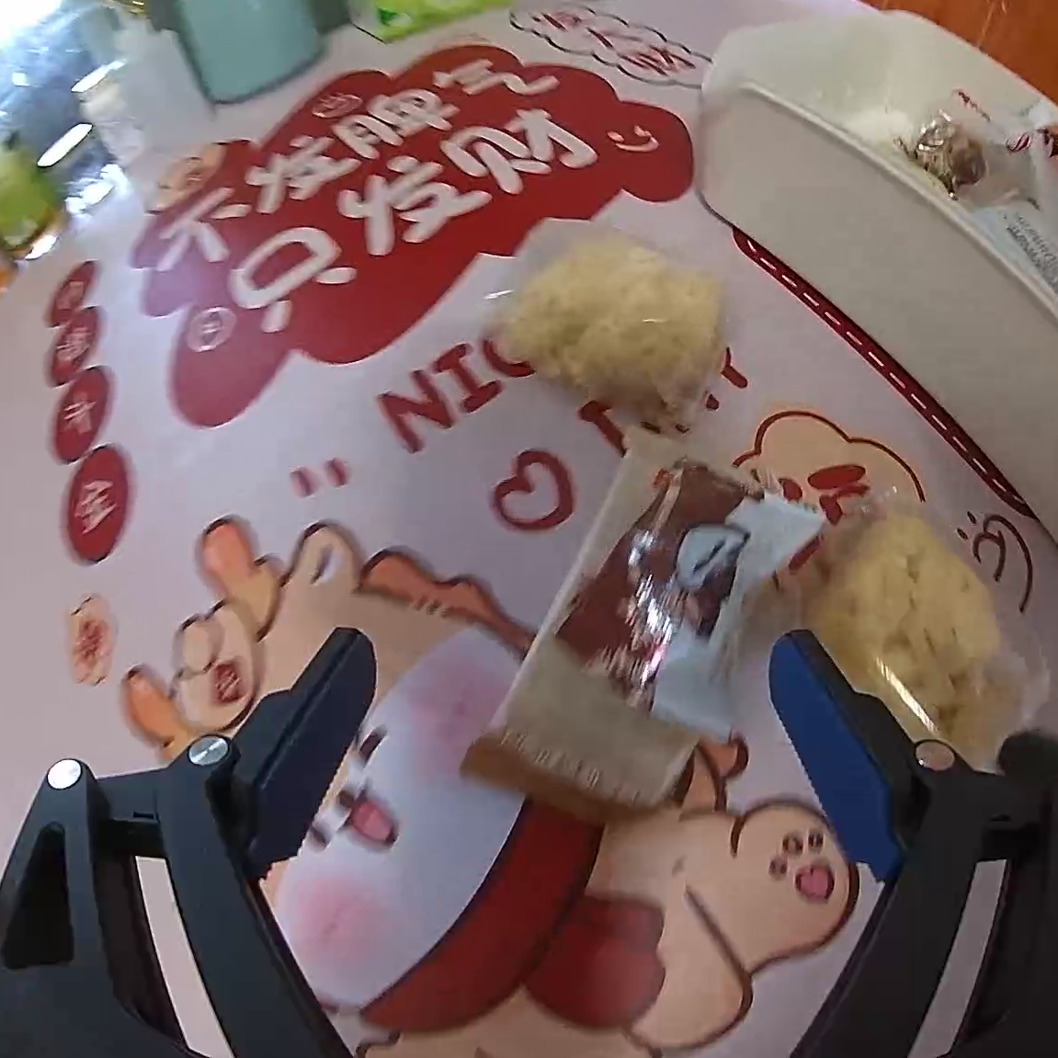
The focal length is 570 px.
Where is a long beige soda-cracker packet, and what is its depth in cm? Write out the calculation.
Pixel: (617, 690)
Opposite edges: (556, 599), (728, 685)
Size in the image = √((728 − 556)² + (685 − 599)²) = 192 px
True size ≈ 5.1 cm
Distance from the camera = focal length × true size / size in the image = 570 × 5.1 / 192 = 15.1 cm
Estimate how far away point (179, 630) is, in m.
0.182
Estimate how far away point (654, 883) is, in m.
0.147
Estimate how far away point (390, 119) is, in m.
0.301
